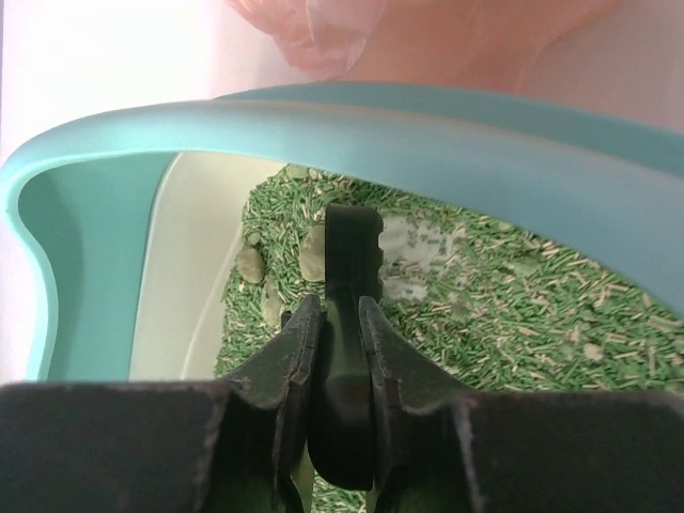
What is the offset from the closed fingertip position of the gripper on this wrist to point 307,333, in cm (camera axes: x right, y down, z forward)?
(-0.8, 0.3, -4.2)

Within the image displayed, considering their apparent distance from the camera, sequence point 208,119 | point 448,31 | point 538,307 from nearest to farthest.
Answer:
1. point 208,119
2. point 448,31
3. point 538,307

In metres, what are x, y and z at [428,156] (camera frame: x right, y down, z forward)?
(0.019, -0.022, 0.094)

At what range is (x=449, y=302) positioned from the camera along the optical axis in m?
0.244

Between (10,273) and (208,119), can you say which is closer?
(208,119)

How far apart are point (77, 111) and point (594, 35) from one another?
1.577 feet

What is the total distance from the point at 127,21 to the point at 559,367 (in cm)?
46.7

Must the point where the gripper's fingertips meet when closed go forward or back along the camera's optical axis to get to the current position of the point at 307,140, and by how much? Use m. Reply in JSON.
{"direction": "back", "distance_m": 0.044}

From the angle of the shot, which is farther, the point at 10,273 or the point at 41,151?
the point at 10,273

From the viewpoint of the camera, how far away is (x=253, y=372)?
0.277ft

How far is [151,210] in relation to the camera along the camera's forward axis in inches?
9.73

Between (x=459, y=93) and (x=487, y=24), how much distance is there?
55 millimetres

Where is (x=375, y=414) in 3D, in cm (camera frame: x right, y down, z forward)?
(0.6, 3.2, 8.3)

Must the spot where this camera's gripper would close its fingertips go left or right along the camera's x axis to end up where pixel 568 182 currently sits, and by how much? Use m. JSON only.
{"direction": "right", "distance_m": 0.046}

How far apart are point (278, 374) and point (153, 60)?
0.399m

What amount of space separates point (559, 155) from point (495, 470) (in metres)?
0.069

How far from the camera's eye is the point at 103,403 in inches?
1.30

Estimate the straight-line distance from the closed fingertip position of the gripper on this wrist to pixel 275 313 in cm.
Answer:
16.3

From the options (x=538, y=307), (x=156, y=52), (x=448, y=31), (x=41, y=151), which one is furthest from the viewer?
(x=156, y=52)

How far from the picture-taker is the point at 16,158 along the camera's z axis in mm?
148

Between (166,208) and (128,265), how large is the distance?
0.131ft

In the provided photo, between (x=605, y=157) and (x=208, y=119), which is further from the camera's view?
(x=208, y=119)

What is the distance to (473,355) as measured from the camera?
23.7 cm

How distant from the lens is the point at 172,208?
0.257 meters

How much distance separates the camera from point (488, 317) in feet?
0.748

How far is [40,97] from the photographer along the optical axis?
0.483 m

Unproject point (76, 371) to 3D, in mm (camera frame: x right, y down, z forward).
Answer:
(-143, 61, 219)
